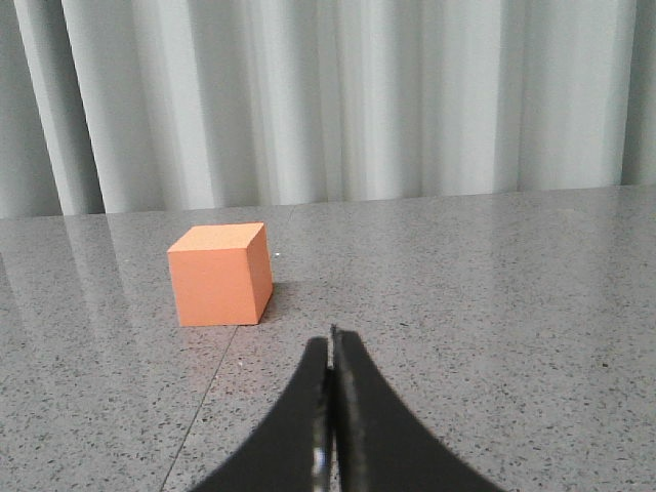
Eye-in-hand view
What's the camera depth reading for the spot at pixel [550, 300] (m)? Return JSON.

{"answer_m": 0.385}

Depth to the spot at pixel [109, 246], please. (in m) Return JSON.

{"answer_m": 0.585}

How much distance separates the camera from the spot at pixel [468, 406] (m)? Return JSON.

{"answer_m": 0.276}

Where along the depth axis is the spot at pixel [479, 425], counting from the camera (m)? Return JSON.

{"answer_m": 0.261}

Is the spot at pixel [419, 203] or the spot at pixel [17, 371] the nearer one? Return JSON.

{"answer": "spot at pixel [17, 371]"}

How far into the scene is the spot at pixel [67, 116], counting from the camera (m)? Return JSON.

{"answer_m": 0.711}

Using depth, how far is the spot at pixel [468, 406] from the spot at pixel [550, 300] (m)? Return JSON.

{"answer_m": 0.150}

